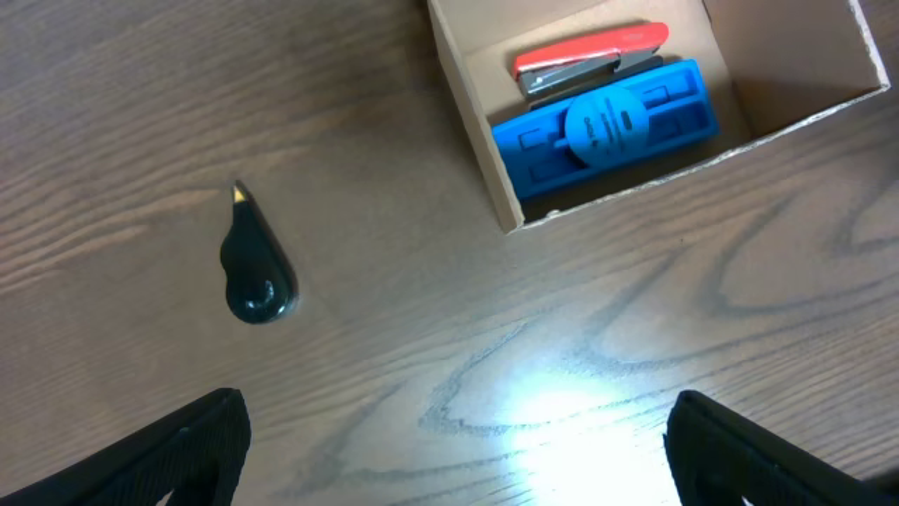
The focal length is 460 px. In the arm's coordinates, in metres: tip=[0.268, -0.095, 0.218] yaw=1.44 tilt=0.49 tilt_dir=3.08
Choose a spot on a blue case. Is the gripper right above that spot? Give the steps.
Blue case: pixel (638, 118)
Going straight down, the gripper lands at: (461, 312)
Error right in the picture ~ 0.111 m
Error up in the picture ~ 0.129 m
Picture right, in the arm's axes = (cos(yaw), sin(yaw)) = (cos(1.44), sin(1.44)) = (0.130, 0.991)
Picture up, in the arm's axes = (-sin(yaw), cos(yaw)) = (-0.991, 0.130)
Move = error right * picture right + error up * picture up = 0.111 * (0.130, 0.991) + 0.129 * (-0.991, 0.130) = (-0.113, 0.127) m
Target = tip + move = (0.268, -0.095) + (-0.113, 0.127) = (0.155, 0.032) m
Length of the move = sqrt((-0.113)**2 + 0.127**2) = 0.170 m
Lined up (within 0.02 m)? 0.170 >= 0.02, so no
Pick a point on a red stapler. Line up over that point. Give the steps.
Red stapler: pixel (563, 63)
Going straight down, the gripper lands at: (461, 312)
Error right in the picture ~ 0.066 m
Error up in the picture ~ 0.168 m
Picture right, in the arm's axes = (cos(yaw), sin(yaw)) = (cos(1.44), sin(1.44)) = (0.130, 0.991)
Picture up, in the arm's axes = (-sin(yaw), cos(yaw)) = (-0.991, 0.130)
Move = error right * picture right + error up * picture up = 0.066 * (0.130, 0.991) + 0.168 * (-0.991, 0.130) = (-0.158, 0.087) m
Target = tip + move = (0.268, -0.095) + (-0.158, 0.087) = (0.110, -0.008) m
Length of the move = sqrt((-0.158)**2 + 0.087**2) = 0.180 m
Lined up already (within 0.02 m)? 0.180 >= 0.02, so no
